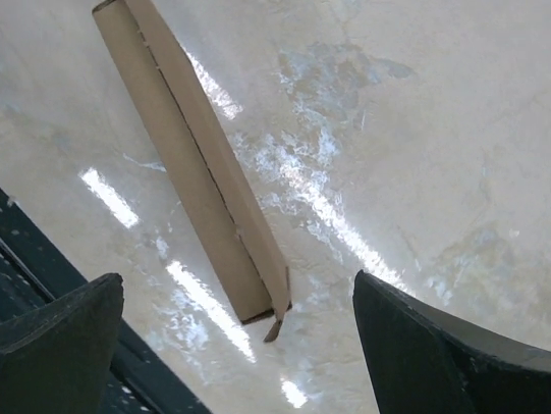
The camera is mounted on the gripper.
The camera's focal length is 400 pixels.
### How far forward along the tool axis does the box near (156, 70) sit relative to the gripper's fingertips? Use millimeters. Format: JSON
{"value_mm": 127}

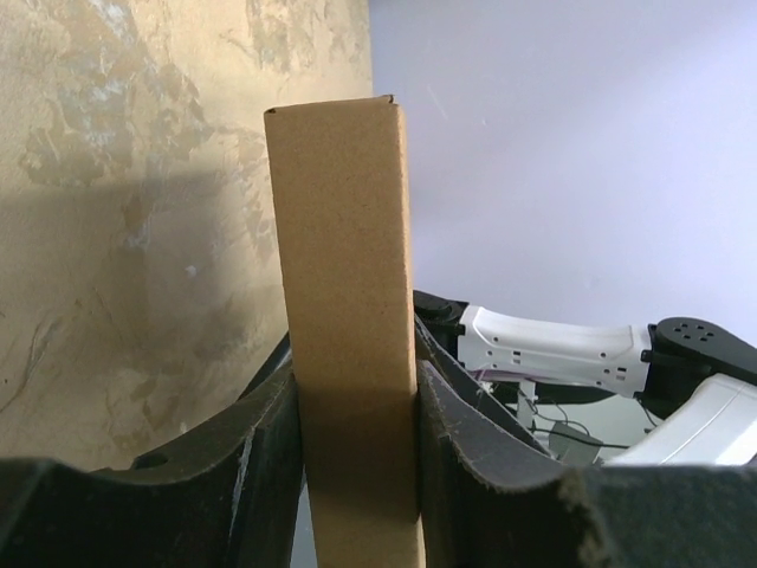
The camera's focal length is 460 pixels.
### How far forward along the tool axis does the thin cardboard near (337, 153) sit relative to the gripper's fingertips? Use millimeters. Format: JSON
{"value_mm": 10}

